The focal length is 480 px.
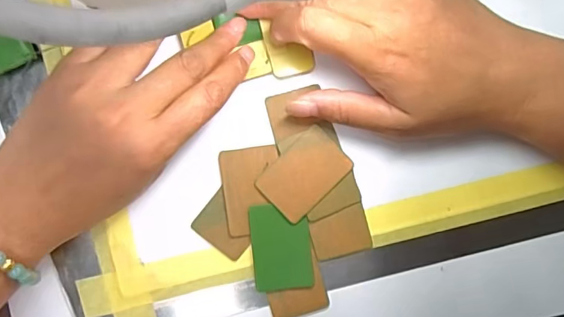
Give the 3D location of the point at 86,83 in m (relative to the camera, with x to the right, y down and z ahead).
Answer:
(-0.092, -0.035, 0.225)

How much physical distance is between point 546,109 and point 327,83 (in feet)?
0.392

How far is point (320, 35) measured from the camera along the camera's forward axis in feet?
0.780

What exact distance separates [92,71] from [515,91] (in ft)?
0.703

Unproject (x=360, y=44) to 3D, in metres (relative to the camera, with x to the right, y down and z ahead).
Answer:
(0.039, -0.057, 0.239)

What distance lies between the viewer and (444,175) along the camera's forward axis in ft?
0.964

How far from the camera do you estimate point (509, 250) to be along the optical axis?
0.292 meters

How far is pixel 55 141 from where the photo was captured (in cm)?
22.6

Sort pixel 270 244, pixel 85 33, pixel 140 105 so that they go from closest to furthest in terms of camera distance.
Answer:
pixel 85 33, pixel 140 105, pixel 270 244

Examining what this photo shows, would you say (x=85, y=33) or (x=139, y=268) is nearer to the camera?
(x=85, y=33)

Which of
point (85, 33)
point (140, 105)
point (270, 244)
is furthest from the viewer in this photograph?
point (270, 244)

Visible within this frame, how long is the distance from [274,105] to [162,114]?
0.078 m

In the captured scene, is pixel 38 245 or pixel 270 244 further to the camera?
pixel 270 244

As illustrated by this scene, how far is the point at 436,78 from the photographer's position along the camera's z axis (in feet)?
0.813

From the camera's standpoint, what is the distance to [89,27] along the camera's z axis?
0.103 meters

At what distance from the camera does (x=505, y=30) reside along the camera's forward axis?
10.24 inches

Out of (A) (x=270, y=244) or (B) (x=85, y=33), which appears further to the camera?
(A) (x=270, y=244)

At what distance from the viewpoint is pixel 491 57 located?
25.0 centimetres

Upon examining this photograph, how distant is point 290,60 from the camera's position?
0.286m

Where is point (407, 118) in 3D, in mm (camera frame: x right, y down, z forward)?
(68, -22, 260)

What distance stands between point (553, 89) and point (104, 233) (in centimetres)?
26.3

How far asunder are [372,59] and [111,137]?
5.19 inches
